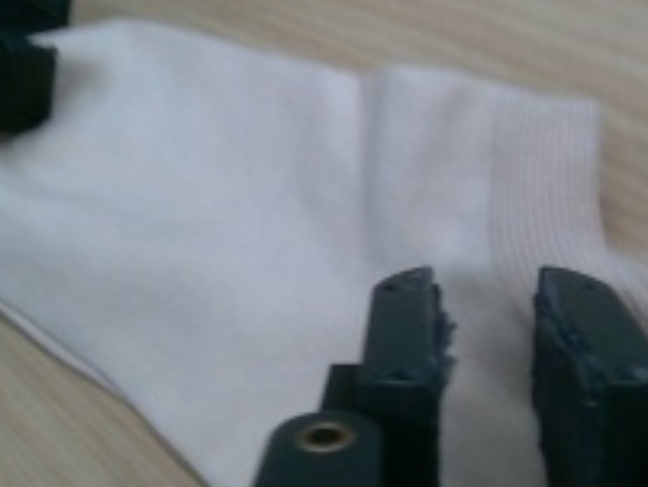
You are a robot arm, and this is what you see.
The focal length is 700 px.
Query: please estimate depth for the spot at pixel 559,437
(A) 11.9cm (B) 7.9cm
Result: B
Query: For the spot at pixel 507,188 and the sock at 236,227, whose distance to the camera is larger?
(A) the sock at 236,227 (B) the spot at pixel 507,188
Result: A
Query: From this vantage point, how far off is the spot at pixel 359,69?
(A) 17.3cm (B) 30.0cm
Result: A
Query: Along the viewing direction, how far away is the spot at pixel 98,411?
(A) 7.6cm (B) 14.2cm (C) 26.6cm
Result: B
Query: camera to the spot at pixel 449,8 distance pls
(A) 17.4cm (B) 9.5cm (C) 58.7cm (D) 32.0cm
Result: A
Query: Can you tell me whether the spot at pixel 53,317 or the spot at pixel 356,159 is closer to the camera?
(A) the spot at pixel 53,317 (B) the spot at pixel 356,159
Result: B
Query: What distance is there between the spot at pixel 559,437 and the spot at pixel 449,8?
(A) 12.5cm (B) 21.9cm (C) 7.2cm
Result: A
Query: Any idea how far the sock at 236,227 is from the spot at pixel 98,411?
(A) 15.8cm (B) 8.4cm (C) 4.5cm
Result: C
